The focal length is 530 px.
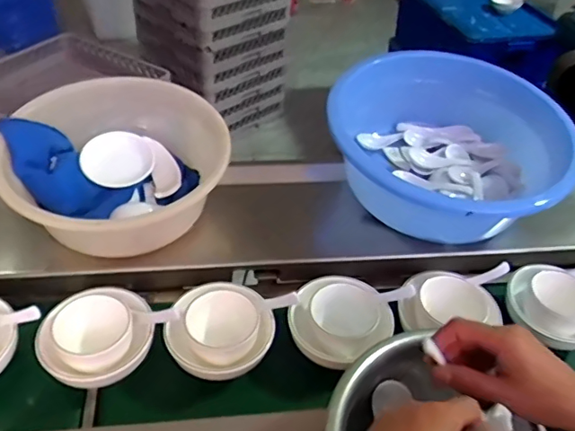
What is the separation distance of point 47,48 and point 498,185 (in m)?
1.61

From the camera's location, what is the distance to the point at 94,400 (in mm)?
545

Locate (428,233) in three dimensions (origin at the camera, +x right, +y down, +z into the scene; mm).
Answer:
(180, 24, 681)

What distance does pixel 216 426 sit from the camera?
19.61 inches

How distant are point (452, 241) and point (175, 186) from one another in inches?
14.48

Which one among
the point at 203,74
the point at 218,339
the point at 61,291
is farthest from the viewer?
the point at 203,74

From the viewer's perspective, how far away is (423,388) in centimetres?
48.7

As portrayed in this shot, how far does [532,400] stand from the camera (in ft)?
1.31

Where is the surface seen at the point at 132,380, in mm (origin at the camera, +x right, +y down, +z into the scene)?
(-162, 172, 559)

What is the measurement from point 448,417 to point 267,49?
1.98 meters

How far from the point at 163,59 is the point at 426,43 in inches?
41.17

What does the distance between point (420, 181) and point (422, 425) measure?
451 mm

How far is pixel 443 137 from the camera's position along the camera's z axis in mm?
811

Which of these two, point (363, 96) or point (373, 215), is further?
point (363, 96)

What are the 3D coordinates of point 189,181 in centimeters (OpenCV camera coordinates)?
(-13.1, -4.5, 71.5)

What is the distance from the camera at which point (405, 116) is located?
2.711 ft

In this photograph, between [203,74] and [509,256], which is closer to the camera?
[509,256]

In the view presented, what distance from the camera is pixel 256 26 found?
2043 millimetres

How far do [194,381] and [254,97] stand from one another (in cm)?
180.4

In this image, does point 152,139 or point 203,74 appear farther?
point 203,74

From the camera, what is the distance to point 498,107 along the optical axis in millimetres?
780

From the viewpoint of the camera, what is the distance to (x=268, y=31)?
6.891 feet

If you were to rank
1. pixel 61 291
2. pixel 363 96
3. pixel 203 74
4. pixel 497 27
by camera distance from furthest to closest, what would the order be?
pixel 203 74
pixel 497 27
pixel 363 96
pixel 61 291
